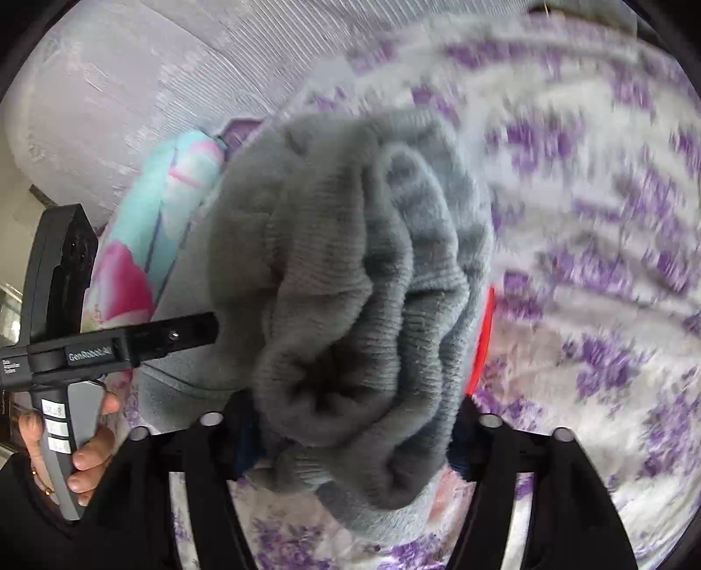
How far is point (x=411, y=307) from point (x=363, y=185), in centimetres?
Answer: Best guess: 4 centimetres.
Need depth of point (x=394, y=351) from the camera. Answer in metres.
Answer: Somewhere near 0.08 metres.
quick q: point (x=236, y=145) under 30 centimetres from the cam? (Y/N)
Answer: N
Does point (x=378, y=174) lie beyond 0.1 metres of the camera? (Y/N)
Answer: N
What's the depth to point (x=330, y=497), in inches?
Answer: 3 inches from the camera.
